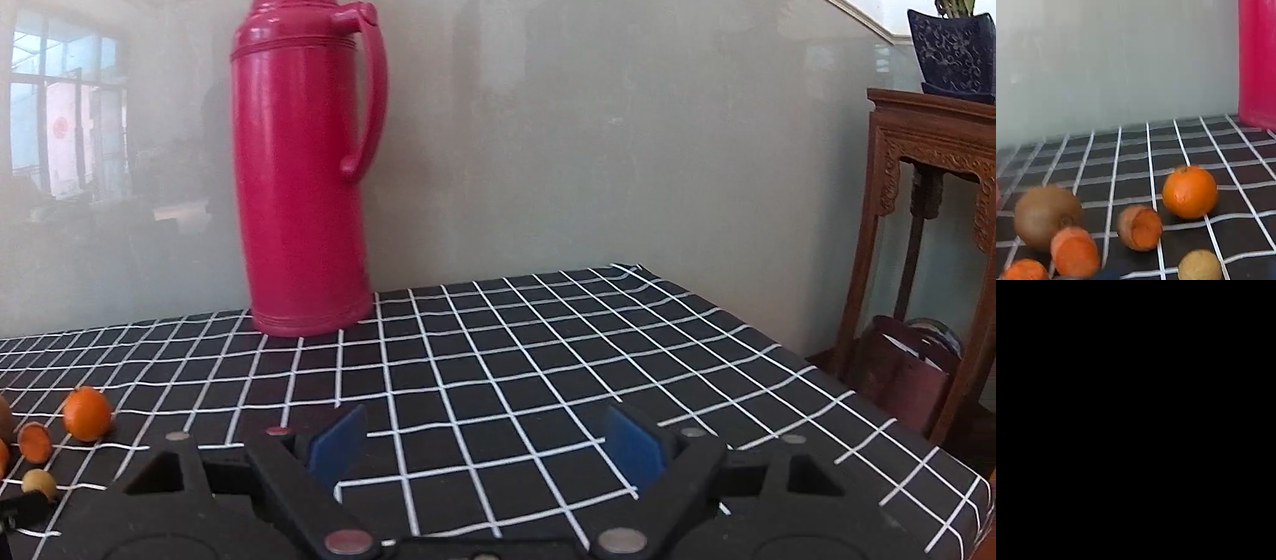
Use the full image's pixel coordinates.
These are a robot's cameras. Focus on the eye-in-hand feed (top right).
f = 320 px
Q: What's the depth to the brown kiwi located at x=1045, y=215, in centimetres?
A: In this image, the depth of the brown kiwi located at x=1045, y=215 is roughly 20.6 centimetres.
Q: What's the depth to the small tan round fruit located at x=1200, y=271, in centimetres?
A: The camera is separated from the small tan round fruit located at x=1200, y=271 by 15.8 centimetres.
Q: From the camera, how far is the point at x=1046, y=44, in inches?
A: The depth of the point at x=1046, y=44 is 18.3 inches.
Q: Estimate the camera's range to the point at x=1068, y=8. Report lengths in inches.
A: The point at x=1068, y=8 is at a depth of 17.6 inches.
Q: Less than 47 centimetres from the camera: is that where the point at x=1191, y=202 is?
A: yes
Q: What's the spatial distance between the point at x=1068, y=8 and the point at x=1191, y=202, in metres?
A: The point at x=1191, y=202 lies at a distance from the point at x=1068, y=8 of about 0.361 metres.
